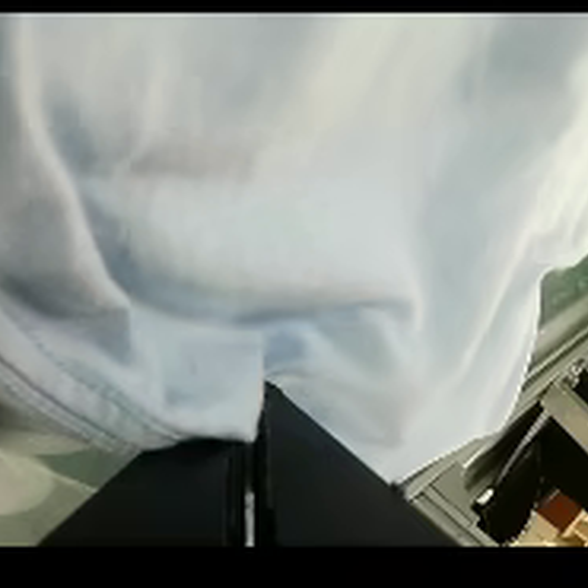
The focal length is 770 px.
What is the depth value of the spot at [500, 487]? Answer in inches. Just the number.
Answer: 23.8
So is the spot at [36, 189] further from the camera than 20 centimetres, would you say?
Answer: No
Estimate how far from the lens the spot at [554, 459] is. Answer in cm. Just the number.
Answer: 59.3
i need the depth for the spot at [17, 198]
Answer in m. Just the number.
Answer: 0.101
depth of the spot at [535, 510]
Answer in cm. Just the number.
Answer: 59.8
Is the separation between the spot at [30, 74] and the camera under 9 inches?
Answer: Yes
